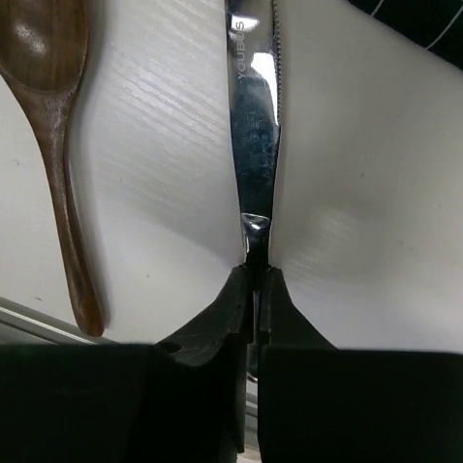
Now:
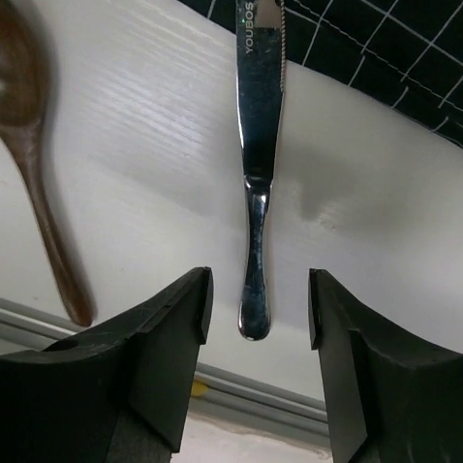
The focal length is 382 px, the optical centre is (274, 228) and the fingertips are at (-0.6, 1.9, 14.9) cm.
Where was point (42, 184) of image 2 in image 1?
[66, 168]
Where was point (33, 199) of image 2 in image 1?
[53, 184]
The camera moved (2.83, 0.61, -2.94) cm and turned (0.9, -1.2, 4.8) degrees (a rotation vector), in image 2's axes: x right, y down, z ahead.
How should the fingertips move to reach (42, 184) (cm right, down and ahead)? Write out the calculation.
Match in image 1: (66, 168)
Lens distortion: small
Without the rotation = (66, 168) rotated by (-0.9, 1.2, -4.8) degrees = (73, 192)
Shift in x = 73 - 42 = 31 px
Pixels from centre = 73 - 274 = -201 px
Depth = (focal length × move right - pixels from centre × move ahead) / shift = (382 × 2.83 - (-201) × (-2.94)) / 31 = (1081.06 - 590.94) / 31 = 490.12 / 31 = 15.8 cm
Right of the camera = (x - centre x) × depth / focal length = (42 - 274) × 15.8 / 382 = -9.6 cm
Down from the camera = (y - centre y) × depth / focal length = (184 - 228) × 15.8 / 382 = -1.8 cm
From the fingertips = (right, down, depth) - fingertips = (-9.6, -1.8, 15.8) - (-0.6, 1.9, 14.9) = (-9.0, -3.7, 0.9) cm
Would closing now pinch that exact spot? no
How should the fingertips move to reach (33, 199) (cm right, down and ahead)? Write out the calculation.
Match in image 1: (53, 184)
Lens distortion: small
Without the rotation = (53, 184) rotated by (-0.9, 1.2, -4.8) degrees = (61, 209)
Shift in x = 61 - 33 = 28 px
Pixels from centre = 61 - 274 = -213 px
Depth = (focal length × move right - pixels from centre × move ahead) / shift = (382 × 2.83 - (-213) × (-2.94)) / 28 = (1081.06 - 626.22) / 28 = 454.84 / 28 = 16.2 cm
Right of the camera ≈ -10.4 cm
Down from the camera ≈ -1.3 cm
From the fingertips = (right, down, depth) - fingertips = (-10.4, -1.3, 16.2) - (-0.6, 1.9, 14.9) = (-9.8, -3.2, 1.3) cm
Would closing now pinch that exact spot? no
